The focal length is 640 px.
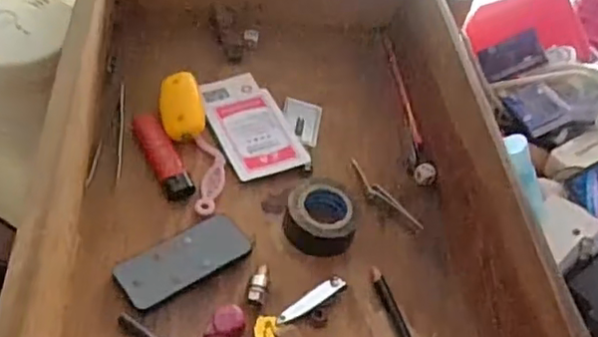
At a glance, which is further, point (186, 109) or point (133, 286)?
point (186, 109)

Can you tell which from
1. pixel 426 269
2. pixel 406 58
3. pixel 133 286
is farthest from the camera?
pixel 406 58

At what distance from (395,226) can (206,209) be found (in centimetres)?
13.9

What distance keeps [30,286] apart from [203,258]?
133mm

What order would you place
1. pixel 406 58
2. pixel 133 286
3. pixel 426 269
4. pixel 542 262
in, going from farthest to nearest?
1. pixel 406 58
2. pixel 426 269
3. pixel 133 286
4. pixel 542 262

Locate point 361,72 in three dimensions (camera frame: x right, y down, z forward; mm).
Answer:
(57, -88, 584)

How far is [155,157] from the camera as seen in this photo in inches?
18.38

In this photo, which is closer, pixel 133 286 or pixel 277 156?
pixel 133 286

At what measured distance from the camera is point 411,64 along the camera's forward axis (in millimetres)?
595

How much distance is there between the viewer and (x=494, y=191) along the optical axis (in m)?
0.409

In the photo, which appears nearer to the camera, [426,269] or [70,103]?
[70,103]

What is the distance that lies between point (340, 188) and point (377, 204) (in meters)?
0.043

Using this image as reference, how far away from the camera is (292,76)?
568mm

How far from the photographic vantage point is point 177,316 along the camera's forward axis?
0.390m

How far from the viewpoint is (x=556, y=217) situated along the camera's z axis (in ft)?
1.452

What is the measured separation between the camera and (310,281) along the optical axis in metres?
0.422

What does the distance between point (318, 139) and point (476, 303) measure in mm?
183

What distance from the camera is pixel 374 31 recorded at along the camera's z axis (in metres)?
0.615

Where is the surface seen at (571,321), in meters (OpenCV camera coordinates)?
(0.139, 0.078, 0.325)

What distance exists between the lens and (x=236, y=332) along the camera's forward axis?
0.373 m

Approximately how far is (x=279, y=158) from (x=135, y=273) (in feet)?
0.462

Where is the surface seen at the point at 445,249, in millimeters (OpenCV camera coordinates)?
(106, 59, 460)

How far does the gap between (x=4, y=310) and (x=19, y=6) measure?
0.287 metres
